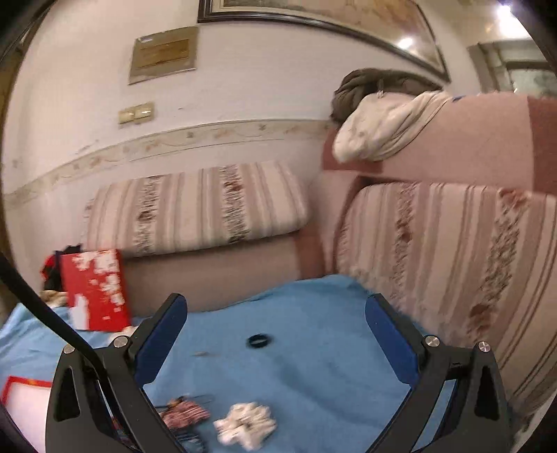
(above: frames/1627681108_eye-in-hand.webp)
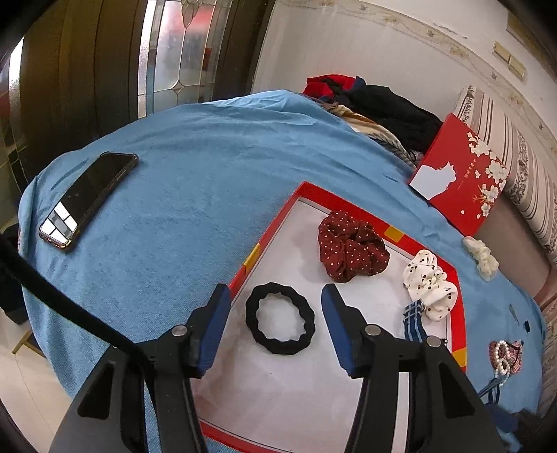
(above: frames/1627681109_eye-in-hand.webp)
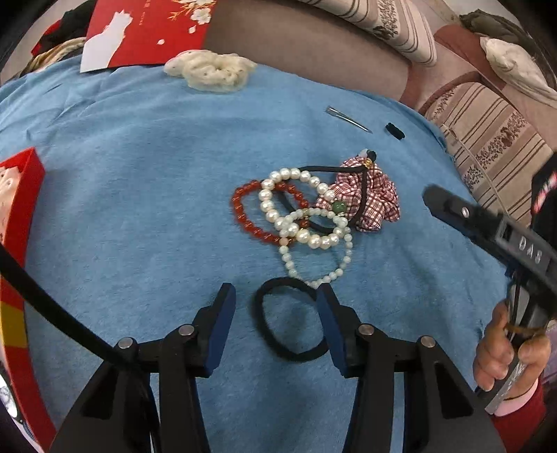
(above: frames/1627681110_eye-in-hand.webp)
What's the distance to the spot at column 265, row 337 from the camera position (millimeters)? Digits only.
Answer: 116
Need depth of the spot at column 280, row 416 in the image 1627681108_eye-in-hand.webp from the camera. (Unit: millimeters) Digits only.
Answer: 252
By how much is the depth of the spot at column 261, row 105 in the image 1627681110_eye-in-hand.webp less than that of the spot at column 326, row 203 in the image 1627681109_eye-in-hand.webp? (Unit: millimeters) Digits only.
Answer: 39
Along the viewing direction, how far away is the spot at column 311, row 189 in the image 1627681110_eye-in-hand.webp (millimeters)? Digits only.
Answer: 182
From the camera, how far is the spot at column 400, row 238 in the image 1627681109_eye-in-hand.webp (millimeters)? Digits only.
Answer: 250
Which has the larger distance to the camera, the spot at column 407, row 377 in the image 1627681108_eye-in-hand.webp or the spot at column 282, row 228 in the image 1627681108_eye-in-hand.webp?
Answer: spot at column 282, row 228 in the image 1627681108_eye-in-hand.webp
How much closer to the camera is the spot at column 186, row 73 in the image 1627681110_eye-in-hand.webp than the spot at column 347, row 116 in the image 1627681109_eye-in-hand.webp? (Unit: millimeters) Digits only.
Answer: 366
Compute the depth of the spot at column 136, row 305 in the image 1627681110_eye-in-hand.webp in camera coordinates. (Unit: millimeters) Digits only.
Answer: 98
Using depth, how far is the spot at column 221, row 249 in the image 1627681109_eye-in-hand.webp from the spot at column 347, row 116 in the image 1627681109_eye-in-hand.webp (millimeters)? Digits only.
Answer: 586
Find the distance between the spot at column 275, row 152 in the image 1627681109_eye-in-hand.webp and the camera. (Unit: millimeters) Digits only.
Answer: 344
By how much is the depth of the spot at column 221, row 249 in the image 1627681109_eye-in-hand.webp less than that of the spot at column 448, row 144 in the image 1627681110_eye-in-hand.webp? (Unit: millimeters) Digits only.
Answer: 262
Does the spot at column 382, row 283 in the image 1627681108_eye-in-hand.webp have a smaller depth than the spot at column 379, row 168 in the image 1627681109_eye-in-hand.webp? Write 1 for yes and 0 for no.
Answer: 0
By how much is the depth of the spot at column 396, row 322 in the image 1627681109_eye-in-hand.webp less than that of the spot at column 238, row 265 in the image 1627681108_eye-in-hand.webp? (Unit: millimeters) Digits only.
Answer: 441
